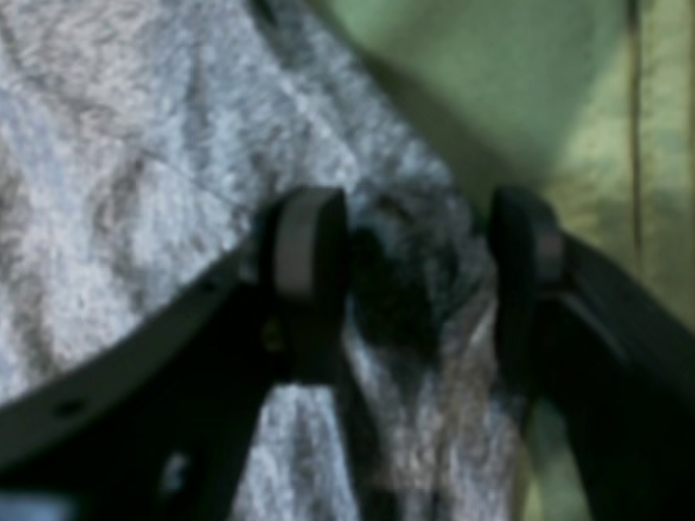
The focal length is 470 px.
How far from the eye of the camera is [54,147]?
0.486 feet

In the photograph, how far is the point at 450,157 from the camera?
0.372ft

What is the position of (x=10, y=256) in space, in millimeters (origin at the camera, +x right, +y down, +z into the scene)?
(-96, -2, 152)

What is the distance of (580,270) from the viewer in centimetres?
7.7

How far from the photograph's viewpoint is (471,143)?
115 mm

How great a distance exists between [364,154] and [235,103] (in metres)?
0.040

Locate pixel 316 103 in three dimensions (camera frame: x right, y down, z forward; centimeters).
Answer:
(-0.7, -3.9, 11.9)

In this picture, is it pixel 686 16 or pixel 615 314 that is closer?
pixel 615 314

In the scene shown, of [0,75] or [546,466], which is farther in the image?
[0,75]

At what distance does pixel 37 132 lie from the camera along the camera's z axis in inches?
5.93

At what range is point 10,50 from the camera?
15.5cm

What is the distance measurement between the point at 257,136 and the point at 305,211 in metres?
0.045

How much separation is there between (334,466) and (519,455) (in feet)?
0.139

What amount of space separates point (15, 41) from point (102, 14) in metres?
0.030

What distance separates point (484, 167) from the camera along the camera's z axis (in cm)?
11.3

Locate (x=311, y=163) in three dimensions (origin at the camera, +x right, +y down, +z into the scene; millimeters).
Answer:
(-8, -24, 119)

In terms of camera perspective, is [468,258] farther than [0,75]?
No

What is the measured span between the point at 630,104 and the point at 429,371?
0.078 metres

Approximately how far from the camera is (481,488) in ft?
0.331

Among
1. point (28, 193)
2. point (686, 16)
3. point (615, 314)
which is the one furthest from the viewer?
point (28, 193)

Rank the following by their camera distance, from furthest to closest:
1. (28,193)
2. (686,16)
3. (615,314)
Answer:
(28,193) → (686,16) → (615,314)

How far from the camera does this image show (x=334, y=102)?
0.118 m
